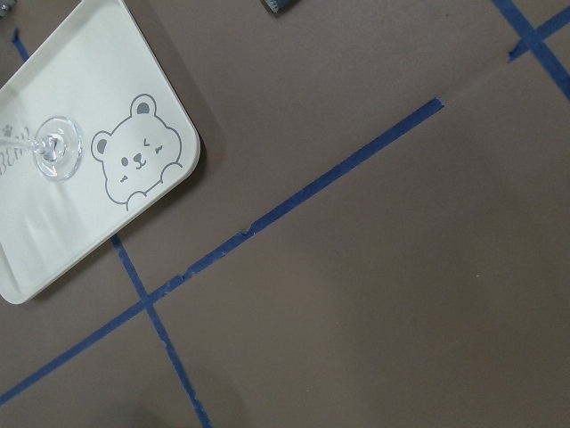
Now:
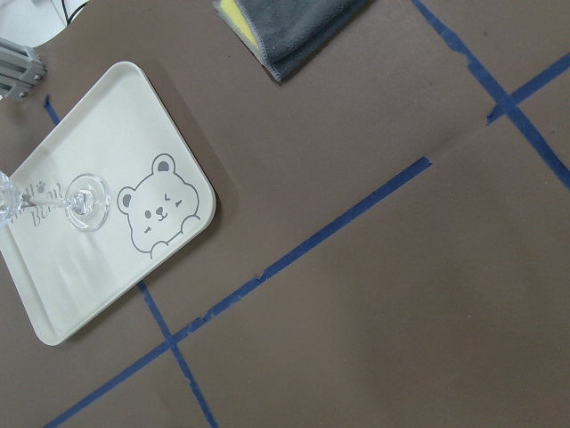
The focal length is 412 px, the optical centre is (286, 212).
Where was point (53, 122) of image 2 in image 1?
[22, 58]
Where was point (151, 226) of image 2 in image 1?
[128, 174]
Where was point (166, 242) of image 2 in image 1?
[144, 193]
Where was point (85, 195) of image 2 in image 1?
[55, 140]
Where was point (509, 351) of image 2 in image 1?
[520, 314]
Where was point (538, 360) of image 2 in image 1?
[551, 324]
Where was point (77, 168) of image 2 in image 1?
[48, 111]
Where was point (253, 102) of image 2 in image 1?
[246, 37]
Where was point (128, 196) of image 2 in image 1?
[103, 141]
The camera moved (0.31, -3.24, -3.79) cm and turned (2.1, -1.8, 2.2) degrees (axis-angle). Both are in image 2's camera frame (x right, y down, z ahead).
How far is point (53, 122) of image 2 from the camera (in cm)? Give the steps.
Same point in image 1: (22, 58)
Lens distortion: small
Without the rotation = (22, 58) rotated by (-2.1, 1.8, -2.2) degrees = (38, 87)
Disparity in y = 87 - 122 = -35 px
Pixels from centre = 87 - 212 = -125 px
Depth = (focal length * move down - pixels from centre * move ahead) / disparity = (412 * (-3.24) - (-125) * (-3.79)) / (-35) = (-1334.88 - 473.75) / (-35) = -1808.63 / (-35) = 51.7 cm
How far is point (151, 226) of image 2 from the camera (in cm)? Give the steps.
Same point in image 1: (128, 174)
Lens distortion: small
Without the rotation = (128, 174) rotated by (-2.1, 1.8, -2.2) degrees = (142, 195)
Disparity in y = 195 - 226 = -31 px
Pixels from centre = 195 - 212 = -17 px
Depth = (focal length * move down - pixels from centre * move ahead) / disparity = (412 * (-3.24) - (-17) * (-3.79)) / (-31) = (-1334.88 - 64.43) / (-31) = -1399.31 / (-31) = 45.1 cm
